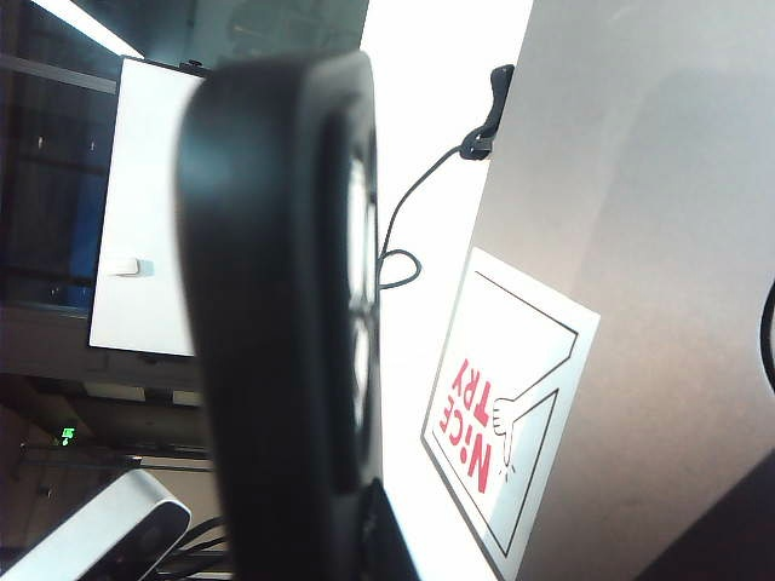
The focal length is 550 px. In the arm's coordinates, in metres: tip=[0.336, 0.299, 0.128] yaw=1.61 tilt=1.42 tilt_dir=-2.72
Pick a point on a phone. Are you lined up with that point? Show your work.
Phone: at (273, 304)
Spot straight below the gripper: (674, 543)
Gap right in the image ~ 0.046 m, ignoring height (the point only appears left of the landing spot because of the viewpoint)
Gap up in the image ~ 0.007 m
Image right, in the arm's axes = (cos(yaw), sin(yaw)) = (cos(1.61), sin(1.61)) = (-0.039, 0.999)
Image up, in the arm's axes = (-sin(yaw), cos(yaw)) = (-0.999, -0.039)
Move = gap right * image right + gap up * image up = 0.046 * (-0.039, 0.999) + 0.007 * (-0.999, -0.039) = (-0.009, 0.046) m
Target = tip + move = (0.336, 0.299) + (-0.009, 0.046) = (0.327, 0.345) m
Length of the move = sqrt((-0.009)**2 + 0.046**2) = 0.047 m
Lined up (within 0.02 m)? 0.047 >= 0.02, so no
